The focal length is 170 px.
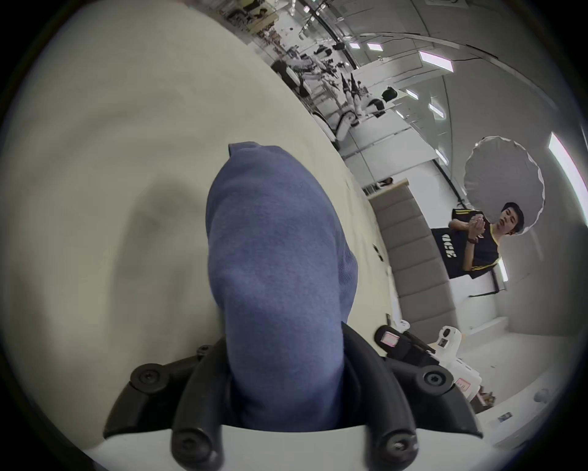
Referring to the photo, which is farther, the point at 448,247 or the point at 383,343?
the point at 448,247

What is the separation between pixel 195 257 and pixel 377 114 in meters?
2.810

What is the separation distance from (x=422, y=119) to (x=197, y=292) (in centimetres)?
1118.6

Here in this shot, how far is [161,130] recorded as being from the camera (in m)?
0.099

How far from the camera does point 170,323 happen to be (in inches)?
2.92

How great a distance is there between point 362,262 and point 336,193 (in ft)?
0.685

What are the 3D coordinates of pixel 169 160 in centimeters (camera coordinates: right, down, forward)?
(-9.6, -5.9, 10.4)

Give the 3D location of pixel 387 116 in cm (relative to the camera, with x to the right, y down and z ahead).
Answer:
(211.0, -269.5, 294.8)

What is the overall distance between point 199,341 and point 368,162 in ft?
11.386

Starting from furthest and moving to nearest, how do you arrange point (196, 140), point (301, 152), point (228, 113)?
1. point (301, 152)
2. point (228, 113)
3. point (196, 140)

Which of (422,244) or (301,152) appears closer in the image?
(301,152)

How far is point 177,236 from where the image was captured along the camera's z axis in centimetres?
9.7

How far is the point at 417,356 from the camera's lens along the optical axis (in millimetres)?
175

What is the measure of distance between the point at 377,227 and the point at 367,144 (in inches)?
111.62

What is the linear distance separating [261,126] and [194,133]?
150mm

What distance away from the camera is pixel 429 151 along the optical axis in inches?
82.33

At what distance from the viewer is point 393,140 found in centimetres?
266.9

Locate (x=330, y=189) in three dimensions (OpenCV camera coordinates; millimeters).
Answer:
(95, -123, 438)

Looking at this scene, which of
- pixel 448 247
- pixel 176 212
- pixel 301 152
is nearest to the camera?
pixel 176 212

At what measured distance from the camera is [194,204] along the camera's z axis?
114mm

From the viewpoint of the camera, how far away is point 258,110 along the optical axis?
0.857 feet

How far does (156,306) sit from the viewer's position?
7.1cm

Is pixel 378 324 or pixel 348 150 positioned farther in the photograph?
pixel 348 150
